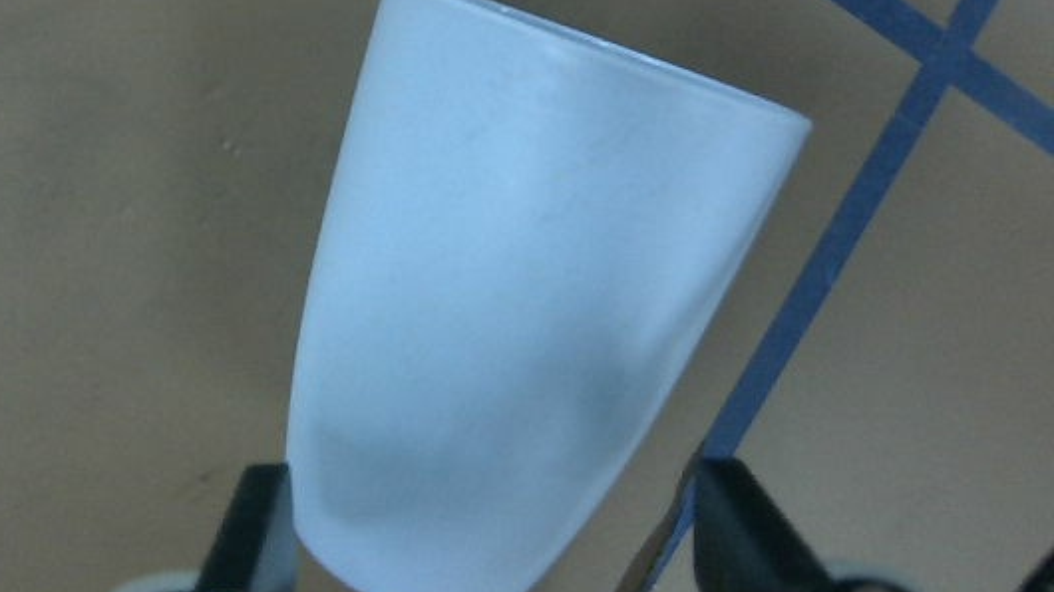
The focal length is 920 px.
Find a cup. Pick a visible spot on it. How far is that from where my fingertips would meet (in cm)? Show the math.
Where the fingertips would meet: pixel (490, 504), depth ≈ 16.0 cm
Cup: pixel (551, 197), depth ≈ 15.4 cm
Ahead = object depth − fingertip depth = 15.4 − 16.0 = -0.6 cm
Right of the fingertips ≈ 1.0 cm
Down from the fingertips ≈ -5.3 cm
Straight-line distance = √(ahead² + right² + down²) = √((-0.6)² + 1.0² + (-5.3)²) = 5.4 cm
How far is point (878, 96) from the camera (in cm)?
22.6
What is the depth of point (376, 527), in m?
0.166
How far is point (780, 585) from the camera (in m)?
0.115
